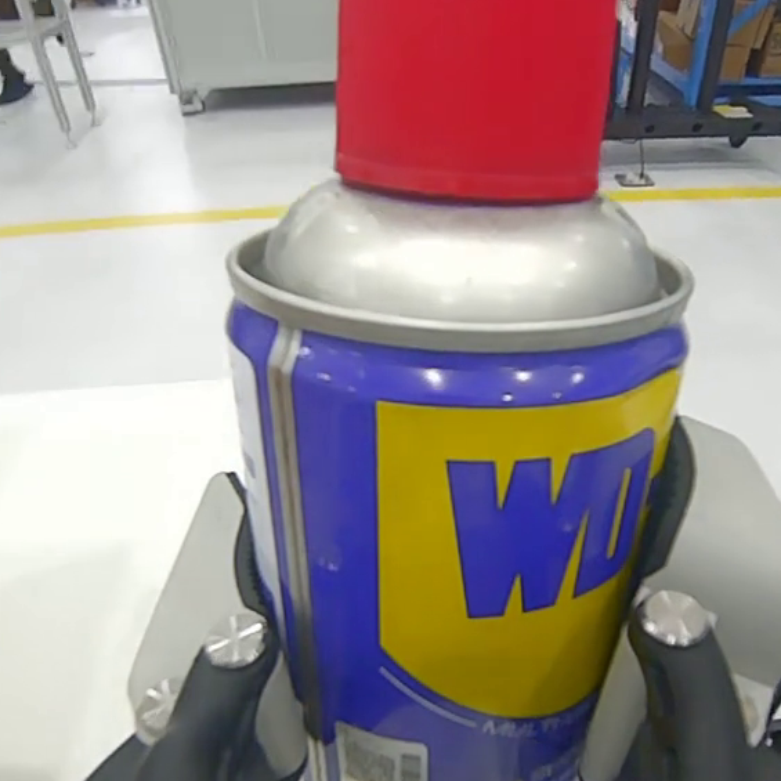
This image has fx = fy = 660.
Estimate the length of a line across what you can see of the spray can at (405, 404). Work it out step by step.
Physical span: about 5.4 cm
Opposite edges: (236, 401), (672, 410)
Span in the image = sqrt((672 - 236)^2 + (410 - 401)^2) = 436 px
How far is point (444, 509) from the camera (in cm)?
7.6
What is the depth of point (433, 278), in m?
0.072
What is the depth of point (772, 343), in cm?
158.4
